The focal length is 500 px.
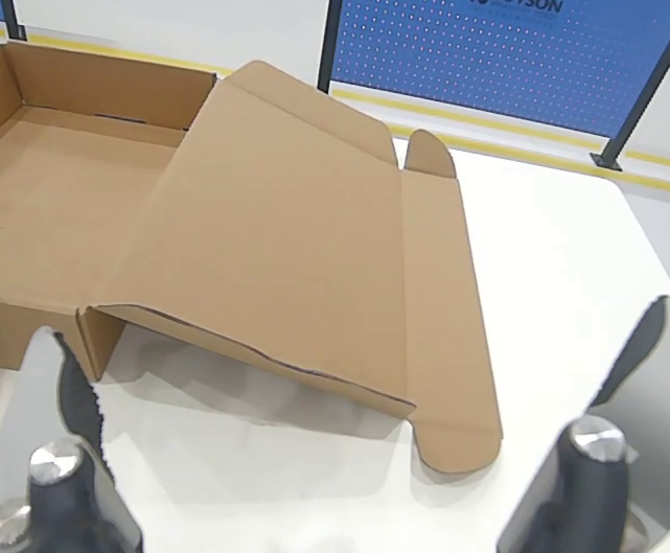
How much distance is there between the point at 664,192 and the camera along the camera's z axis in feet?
7.70

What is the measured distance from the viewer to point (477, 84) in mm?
2420

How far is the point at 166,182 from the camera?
359mm

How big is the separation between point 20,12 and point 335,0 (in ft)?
4.93

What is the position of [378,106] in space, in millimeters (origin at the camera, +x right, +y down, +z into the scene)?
(214, -825, 2486)

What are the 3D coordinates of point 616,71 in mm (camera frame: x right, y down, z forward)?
(1278, -929, 2296)

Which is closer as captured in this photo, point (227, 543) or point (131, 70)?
point (227, 543)

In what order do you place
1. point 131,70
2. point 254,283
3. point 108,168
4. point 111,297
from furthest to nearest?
point 131,70 > point 108,168 > point 254,283 > point 111,297

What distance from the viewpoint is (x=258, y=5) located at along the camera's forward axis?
2.27 meters

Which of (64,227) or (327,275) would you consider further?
(64,227)

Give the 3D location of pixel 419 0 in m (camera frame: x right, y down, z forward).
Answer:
(0.365, -1.185, 2.200)

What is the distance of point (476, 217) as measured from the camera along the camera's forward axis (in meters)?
0.51

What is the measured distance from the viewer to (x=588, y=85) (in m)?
2.35

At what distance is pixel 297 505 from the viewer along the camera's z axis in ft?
0.90

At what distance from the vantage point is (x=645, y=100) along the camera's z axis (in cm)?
235.6

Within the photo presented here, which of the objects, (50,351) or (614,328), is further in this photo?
(614,328)

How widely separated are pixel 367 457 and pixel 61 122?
450mm

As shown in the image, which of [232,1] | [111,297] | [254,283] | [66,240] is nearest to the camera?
[111,297]

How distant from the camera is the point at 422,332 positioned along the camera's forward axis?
37.6 cm

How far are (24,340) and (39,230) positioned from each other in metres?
0.15

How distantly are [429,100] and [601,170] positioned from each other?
89.6 cm

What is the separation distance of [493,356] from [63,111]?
19.23 inches

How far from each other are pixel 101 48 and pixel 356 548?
2776 mm
